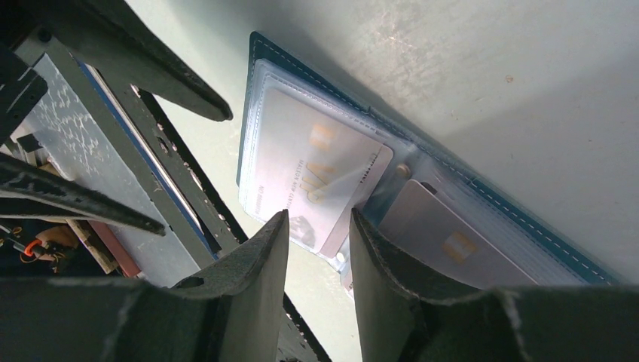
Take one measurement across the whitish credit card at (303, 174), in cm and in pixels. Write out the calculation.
Physical size ≈ 5.0 cm
Edge pixels: (254, 149), (350, 198)
Size in the image = √((350 − 254)² + (198 − 149)²) = 108 px
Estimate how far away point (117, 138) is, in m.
0.300
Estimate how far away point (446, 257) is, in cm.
11.3
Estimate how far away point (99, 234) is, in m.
0.564
